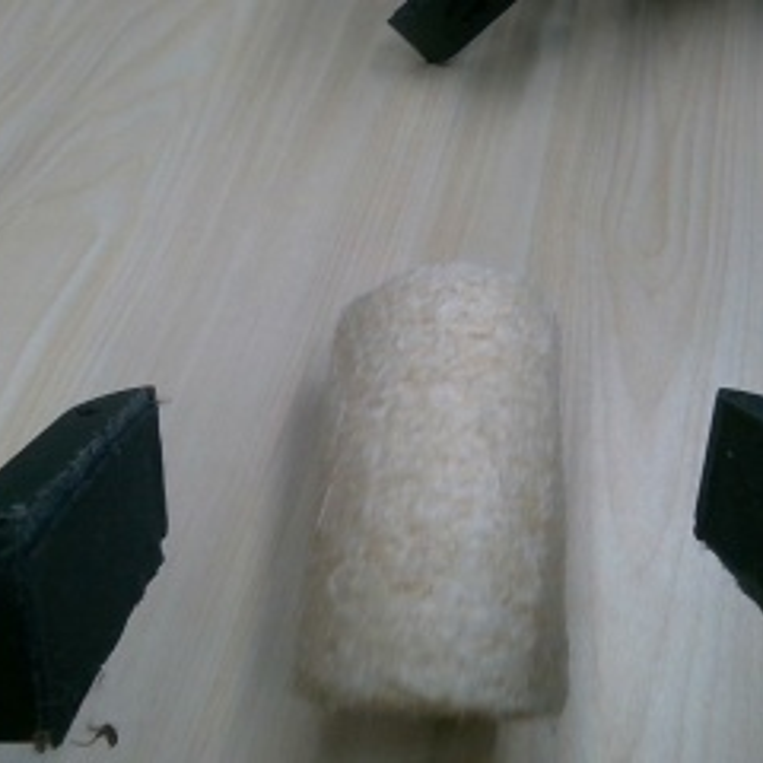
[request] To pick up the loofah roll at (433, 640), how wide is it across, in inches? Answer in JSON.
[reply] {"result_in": 1.6}
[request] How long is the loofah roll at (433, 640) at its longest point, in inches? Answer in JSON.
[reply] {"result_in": 3.1}
